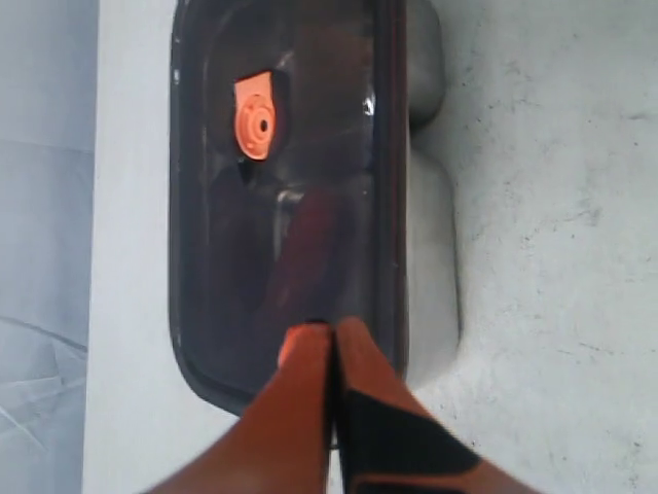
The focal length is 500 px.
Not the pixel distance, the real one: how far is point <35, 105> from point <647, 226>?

54.3 centimetres.

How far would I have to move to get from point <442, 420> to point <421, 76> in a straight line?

16.3 centimetres.

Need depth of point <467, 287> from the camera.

23.6 centimetres.

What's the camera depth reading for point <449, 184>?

24.0 centimetres.

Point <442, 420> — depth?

24.0 centimetres.

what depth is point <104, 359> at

47.8 centimetres.

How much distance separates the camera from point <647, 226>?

18.9 centimetres.

